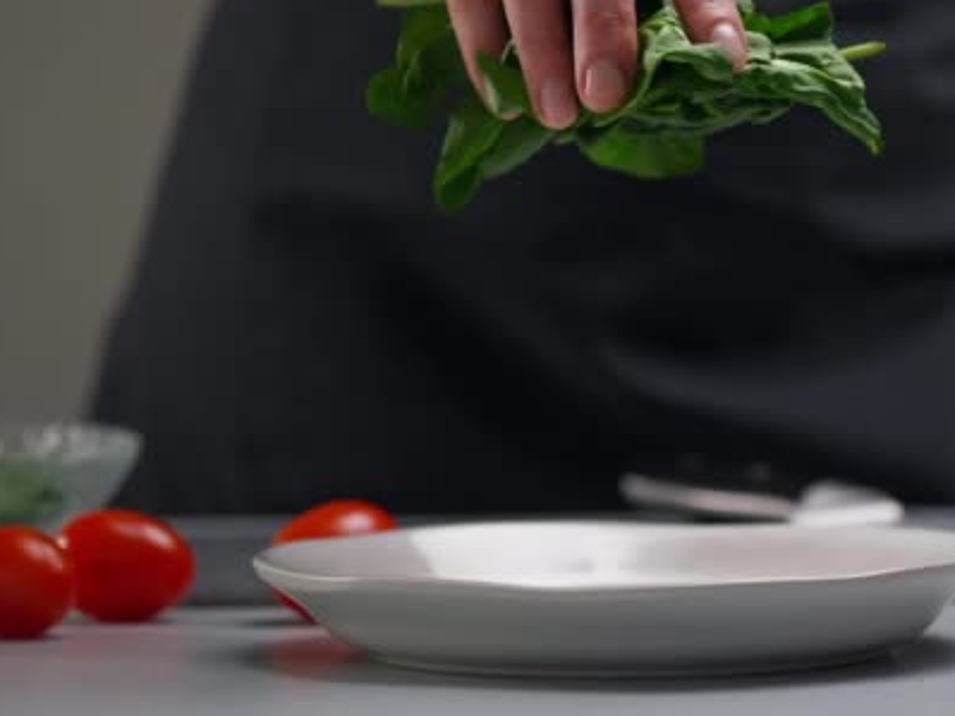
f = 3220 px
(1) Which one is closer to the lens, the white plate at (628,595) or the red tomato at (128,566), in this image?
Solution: The white plate.
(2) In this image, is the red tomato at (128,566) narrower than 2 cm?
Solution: No.
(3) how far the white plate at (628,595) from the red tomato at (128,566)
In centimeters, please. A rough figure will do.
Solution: 25 cm.
